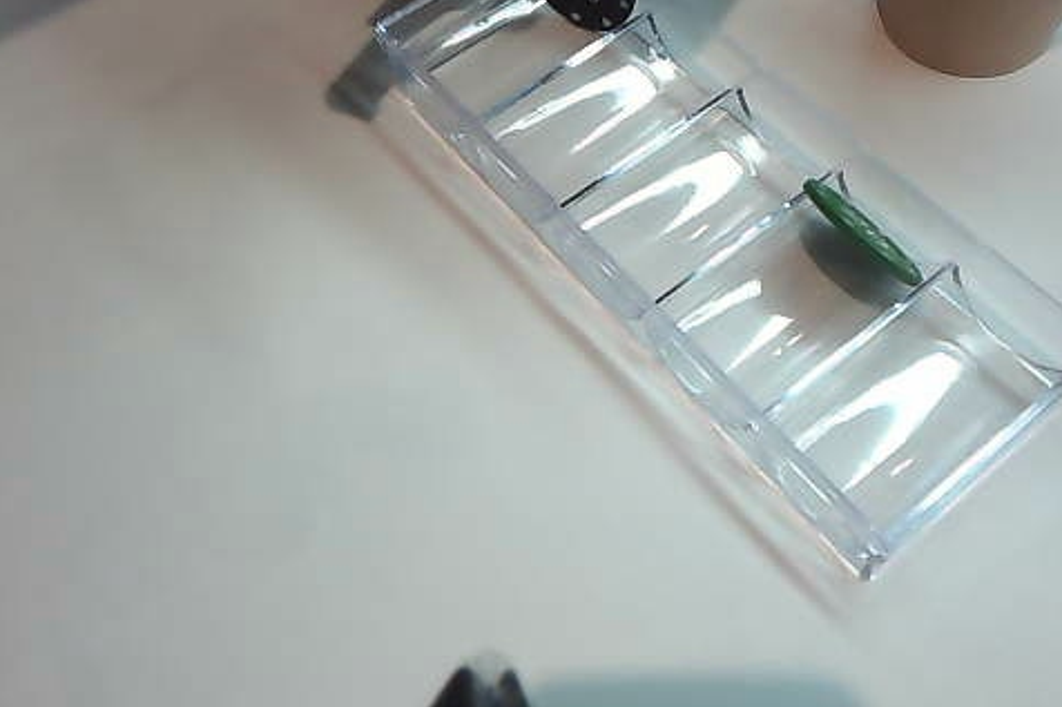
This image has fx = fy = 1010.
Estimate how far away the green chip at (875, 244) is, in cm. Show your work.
Physical size: about 3.9 cm
Edge pixels: (807, 181), (918, 284)
Apparent size = sqrt((918 - 807)^2 + (284 - 181)^2) = 151 px
Depth = focal length * physical size / apparent size = 1010 * 3.9 / 151 = 26.1 cm
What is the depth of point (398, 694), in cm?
23.3
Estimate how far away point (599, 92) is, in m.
0.318
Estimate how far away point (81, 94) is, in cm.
33.3
